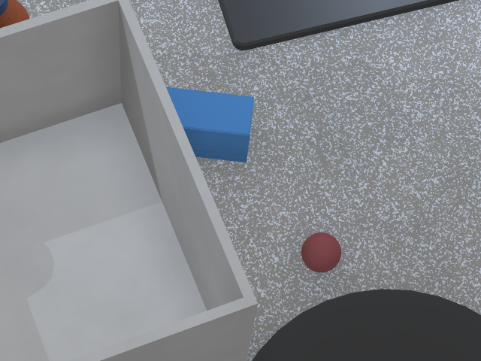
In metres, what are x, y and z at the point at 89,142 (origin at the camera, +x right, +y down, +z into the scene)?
(-0.123, -0.031, 1.297)

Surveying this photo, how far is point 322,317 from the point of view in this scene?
123.5 cm

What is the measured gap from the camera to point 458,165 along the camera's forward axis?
131.0 cm

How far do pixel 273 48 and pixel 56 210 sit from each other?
0.763 ft

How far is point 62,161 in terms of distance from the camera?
128.9cm

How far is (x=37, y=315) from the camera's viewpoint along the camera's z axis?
1.235 m

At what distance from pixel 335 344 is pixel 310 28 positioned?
278 millimetres

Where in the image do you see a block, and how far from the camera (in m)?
[215,122], 1.255 m

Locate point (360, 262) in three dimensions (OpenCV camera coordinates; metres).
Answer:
(0.096, 0.065, 1.271)

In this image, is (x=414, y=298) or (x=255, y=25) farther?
(x=255, y=25)

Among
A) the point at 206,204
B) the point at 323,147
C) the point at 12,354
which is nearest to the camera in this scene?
the point at 206,204

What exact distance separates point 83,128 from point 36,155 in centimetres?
4.5

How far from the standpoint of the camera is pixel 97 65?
4.064 feet

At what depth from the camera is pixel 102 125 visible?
51.34 inches

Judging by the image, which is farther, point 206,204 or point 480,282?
point 480,282

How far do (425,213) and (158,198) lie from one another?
21.7 centimetres

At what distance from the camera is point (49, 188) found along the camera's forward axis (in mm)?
1279

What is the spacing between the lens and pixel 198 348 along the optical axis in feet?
3.649
